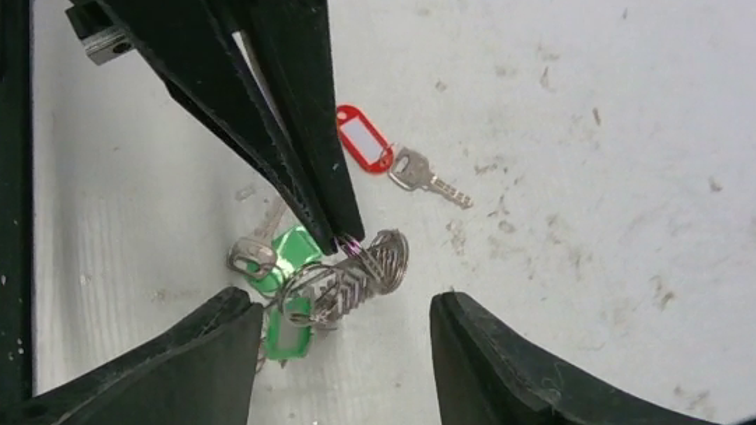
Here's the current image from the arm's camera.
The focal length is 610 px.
Which side of the bare silver key near (x=410, y=171) needs a block so the green-tagged key near (x=295, y=248) can't slide sideways into it, left or right, from the camera's view?
left

From the camera's viewpoint, on which side of the bare silver key near (x=410, y=171) is the green-tagged key near (x=295, y=248) located: right or left?
left

With y measured upward from the image's bottom edge, which of the red-tag key near (x=365, y=143) or the green-tagged key near (x=295, y=248) comes first when sorting by y descending?
the red-tag key

